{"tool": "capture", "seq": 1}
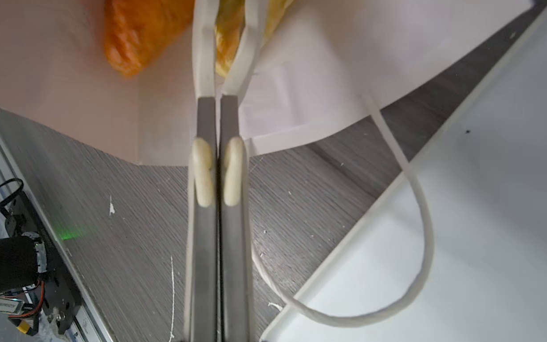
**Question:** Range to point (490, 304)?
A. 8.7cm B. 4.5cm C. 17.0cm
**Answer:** C

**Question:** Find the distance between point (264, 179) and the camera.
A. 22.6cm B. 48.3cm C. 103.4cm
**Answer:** A

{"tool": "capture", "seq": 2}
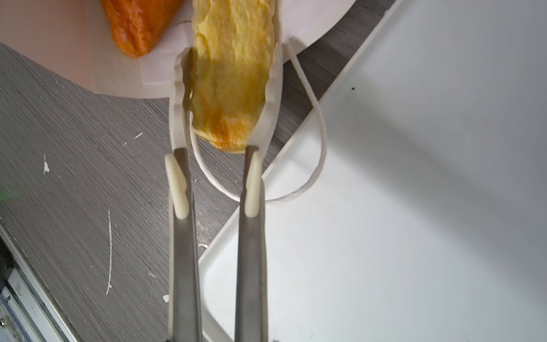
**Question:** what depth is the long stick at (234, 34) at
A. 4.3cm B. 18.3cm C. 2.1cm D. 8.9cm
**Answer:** B

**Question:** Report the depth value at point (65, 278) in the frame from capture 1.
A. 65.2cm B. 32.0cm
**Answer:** B

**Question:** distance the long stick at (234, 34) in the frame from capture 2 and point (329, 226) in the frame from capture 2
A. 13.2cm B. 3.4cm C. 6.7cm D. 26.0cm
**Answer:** A

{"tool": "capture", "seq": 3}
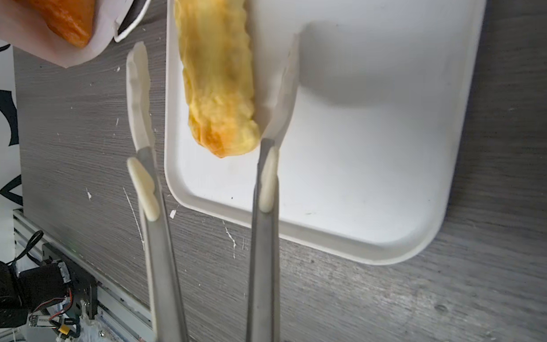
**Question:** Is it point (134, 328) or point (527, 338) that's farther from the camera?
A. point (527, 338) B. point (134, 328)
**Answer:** B

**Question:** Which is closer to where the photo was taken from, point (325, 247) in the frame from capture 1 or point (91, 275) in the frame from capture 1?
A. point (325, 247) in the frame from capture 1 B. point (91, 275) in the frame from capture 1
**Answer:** A

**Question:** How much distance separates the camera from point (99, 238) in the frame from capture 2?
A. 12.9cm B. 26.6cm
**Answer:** B

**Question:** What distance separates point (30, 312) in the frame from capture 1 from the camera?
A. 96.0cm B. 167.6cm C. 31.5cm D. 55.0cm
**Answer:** C

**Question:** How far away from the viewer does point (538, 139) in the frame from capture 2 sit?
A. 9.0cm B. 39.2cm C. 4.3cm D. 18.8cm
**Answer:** D

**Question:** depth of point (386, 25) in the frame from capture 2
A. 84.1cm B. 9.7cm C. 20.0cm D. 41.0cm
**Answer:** C

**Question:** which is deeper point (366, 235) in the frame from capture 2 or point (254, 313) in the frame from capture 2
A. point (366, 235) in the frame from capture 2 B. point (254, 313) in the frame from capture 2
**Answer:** A

